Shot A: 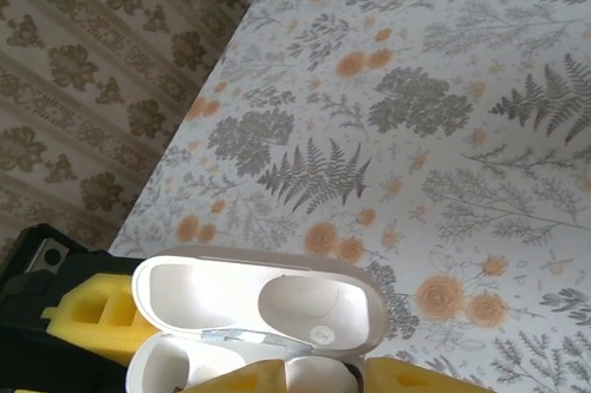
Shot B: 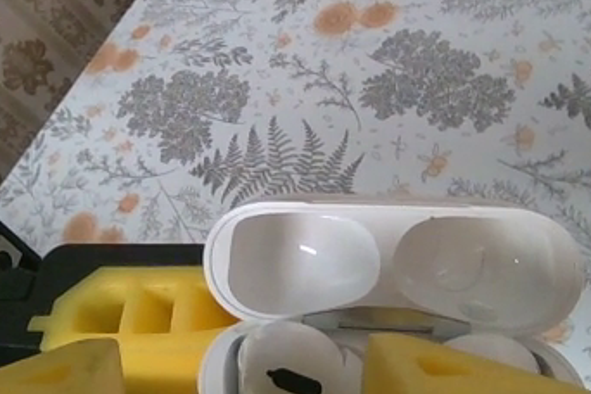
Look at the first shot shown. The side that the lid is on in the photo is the left.
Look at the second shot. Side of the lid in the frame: right.
